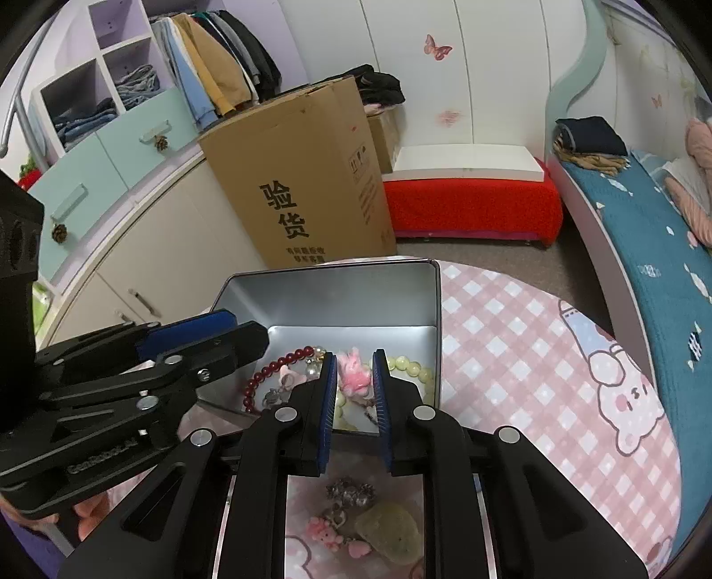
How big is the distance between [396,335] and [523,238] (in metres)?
1.18

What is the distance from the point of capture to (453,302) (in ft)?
0.68

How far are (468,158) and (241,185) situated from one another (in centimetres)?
92.3

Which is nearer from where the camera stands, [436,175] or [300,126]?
[300,126]

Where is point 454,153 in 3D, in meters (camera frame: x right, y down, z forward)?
(0.469, -0.648, 1.066)

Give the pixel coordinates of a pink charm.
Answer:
[353, 372]

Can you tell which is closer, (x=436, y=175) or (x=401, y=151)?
(x=436, y=175)

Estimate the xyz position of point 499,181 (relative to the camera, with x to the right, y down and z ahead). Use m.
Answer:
(0.590, -0.459, 0.917)

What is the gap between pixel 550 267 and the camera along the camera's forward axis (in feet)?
3.31

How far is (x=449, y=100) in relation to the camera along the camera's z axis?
3.252 ft

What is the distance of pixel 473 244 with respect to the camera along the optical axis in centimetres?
121.6

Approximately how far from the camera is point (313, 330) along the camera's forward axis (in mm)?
224

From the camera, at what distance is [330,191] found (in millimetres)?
750

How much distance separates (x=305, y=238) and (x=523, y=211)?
898mm

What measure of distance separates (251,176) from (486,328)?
31.72 inches

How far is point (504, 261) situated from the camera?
110.6cm

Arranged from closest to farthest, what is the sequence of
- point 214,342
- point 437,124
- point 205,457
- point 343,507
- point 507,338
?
point 205,457 → point 214,342 → point 343,507 → point 507,338 → point 437,124

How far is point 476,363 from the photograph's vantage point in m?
0.17
